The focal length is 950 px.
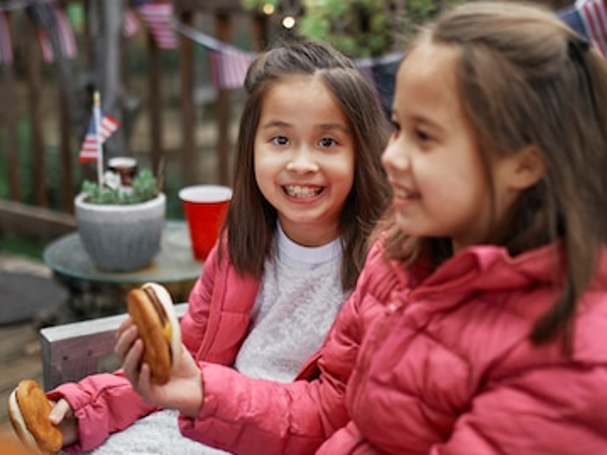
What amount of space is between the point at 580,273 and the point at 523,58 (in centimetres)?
25

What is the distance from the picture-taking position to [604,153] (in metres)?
1.10

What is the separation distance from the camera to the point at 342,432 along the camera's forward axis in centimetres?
128

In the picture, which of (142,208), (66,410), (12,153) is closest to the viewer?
(66,410)

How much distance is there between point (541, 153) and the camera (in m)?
1.07

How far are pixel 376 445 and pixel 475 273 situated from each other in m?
0.27

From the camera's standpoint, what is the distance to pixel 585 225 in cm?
106

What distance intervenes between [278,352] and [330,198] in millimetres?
304

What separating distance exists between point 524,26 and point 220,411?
0.67 meters

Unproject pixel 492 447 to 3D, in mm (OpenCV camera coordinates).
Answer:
(204, 237, 1031)

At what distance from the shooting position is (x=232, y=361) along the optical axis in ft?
5.86

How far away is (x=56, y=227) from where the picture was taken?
463cm

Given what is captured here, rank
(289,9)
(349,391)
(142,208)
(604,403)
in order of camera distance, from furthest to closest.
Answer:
(289,9) > (142,208) > (349,391) > (604,403)

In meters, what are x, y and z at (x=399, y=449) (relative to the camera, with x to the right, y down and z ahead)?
(0.12, 0.27, 1.17)

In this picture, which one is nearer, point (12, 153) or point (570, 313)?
point (570, 313)

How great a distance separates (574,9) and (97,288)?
6.37ft

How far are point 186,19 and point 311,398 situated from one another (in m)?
3.03

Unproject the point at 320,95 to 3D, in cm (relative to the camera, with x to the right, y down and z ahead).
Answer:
(3, -23, 165)

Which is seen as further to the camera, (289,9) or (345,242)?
(289,9)

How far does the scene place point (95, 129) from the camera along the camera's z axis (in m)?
2.71

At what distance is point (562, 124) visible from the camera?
1.07 metres

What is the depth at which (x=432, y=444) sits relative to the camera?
3.74ft

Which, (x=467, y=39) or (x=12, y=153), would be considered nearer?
(x=467, y=39)
